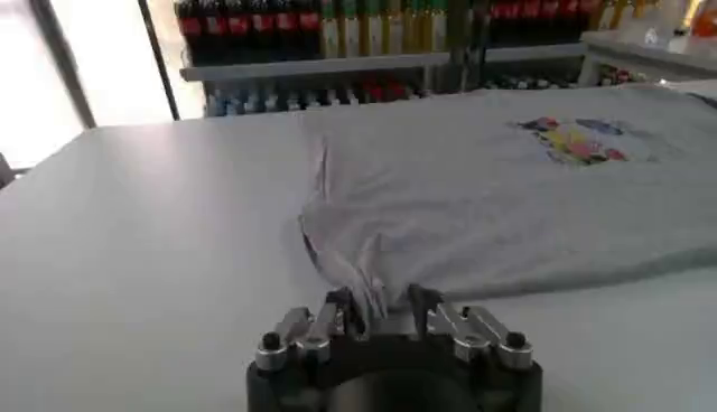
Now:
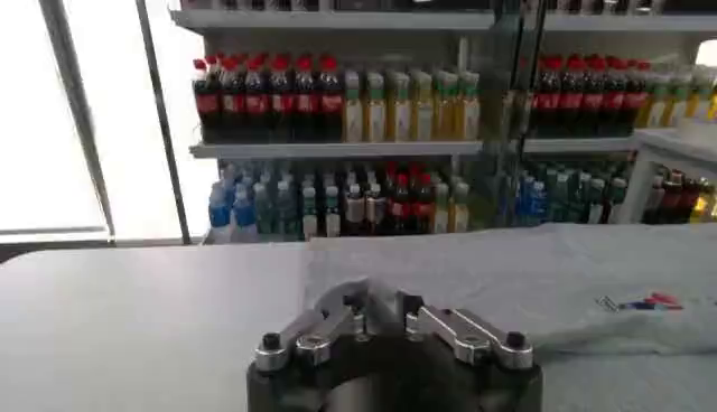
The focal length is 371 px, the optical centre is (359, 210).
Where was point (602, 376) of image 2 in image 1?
[491, 160]
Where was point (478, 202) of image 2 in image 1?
hidden
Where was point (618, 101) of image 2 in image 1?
[573, 8]
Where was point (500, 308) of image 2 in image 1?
[437, 137]
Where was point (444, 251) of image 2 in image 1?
[403, 114]
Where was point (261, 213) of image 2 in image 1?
hidden
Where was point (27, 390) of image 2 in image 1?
[148, 184]
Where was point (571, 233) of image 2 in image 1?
[499, 100]
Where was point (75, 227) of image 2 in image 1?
hidden
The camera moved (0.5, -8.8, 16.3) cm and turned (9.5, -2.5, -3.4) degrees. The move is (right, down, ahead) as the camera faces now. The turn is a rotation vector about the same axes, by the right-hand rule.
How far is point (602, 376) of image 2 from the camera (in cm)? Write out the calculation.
Same point in image 1: (491, 160)
Lens distortion: small
Corrected for the turn = (491, 160) rotated by (-9.5, 2.5, 3.4) degrees = (510, 230)
Parallax in y = 230 - 376 = -146 px
Pixels from centre = 230 - 210 = 20 px
Depth = (focal length * move down - pixels from centre * move ahead) / parallax = (371 * (-8.8) - 20 * 16.3) / (-146) = (-3264.8 - 326) / (-146) = -3590.8 / (-146) = 24.6 cm
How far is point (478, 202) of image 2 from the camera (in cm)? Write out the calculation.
Same point in image 1: hidden, so can't triangulate
Depth: about 122.5 cm
